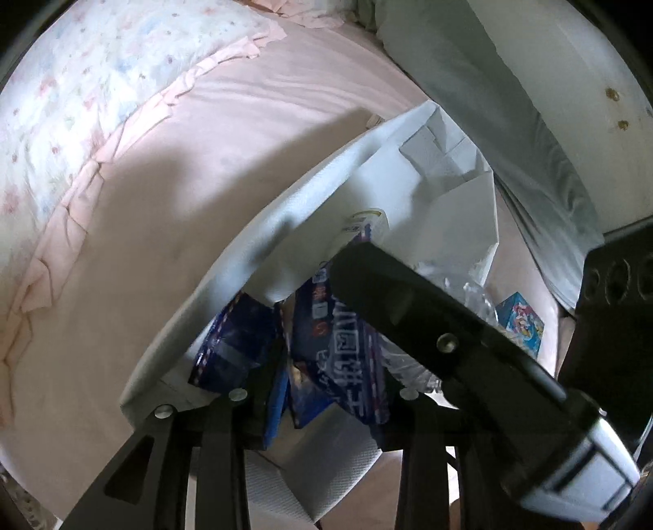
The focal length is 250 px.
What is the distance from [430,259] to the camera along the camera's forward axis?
23.3 cm

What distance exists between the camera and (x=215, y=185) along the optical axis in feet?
0.613

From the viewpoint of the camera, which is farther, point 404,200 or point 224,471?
point 404,200

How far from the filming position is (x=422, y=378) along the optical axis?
11.2cm

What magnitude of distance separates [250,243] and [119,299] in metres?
0.131

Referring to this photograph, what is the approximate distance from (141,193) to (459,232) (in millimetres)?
294

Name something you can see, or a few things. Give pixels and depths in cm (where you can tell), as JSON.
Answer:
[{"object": "grey-green cover", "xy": [490, 102], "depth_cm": 34.9}, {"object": "white fabric bag", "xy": [327, 196]}, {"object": "small colourful box", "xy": [520, 322], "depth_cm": 27.0}]

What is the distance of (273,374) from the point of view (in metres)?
0.087

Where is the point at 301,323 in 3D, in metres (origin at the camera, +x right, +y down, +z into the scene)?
(-0.009, 0.016, 0.103)

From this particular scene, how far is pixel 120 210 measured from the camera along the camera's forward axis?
14.7 cm

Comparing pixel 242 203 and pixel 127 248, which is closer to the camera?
pixel 127 248

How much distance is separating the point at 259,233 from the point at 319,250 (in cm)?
11.5

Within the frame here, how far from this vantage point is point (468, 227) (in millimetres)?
213

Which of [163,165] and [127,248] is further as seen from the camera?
[163,165]

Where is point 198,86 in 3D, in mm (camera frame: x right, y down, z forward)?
(-140, -225, 192)

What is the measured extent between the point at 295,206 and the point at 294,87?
257mm

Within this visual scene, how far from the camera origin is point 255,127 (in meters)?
0.213

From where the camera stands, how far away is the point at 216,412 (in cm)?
6.6
